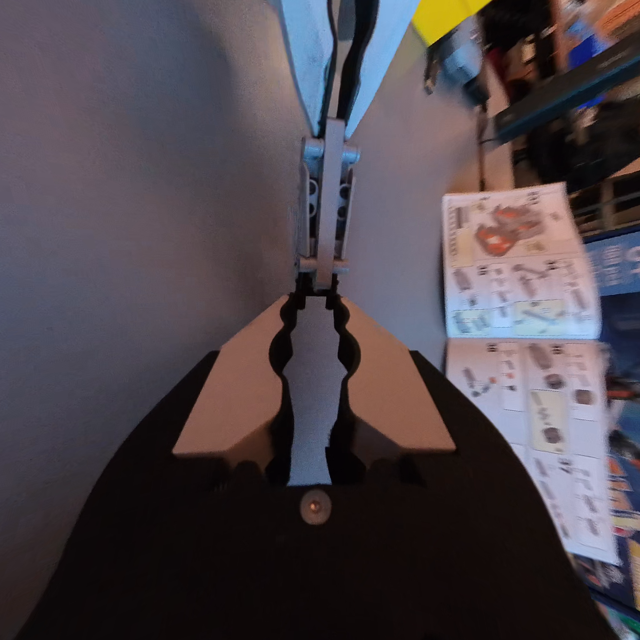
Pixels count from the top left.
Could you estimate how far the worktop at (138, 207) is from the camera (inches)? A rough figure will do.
Roughly 5 in
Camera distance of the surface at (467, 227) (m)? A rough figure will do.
Roughly 0.32 m
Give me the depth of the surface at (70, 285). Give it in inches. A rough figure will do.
Roughly 4 in
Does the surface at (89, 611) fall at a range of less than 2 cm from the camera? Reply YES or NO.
NO
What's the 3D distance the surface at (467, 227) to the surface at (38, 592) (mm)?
Roughly 408 mm
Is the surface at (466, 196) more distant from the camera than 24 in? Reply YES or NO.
NO
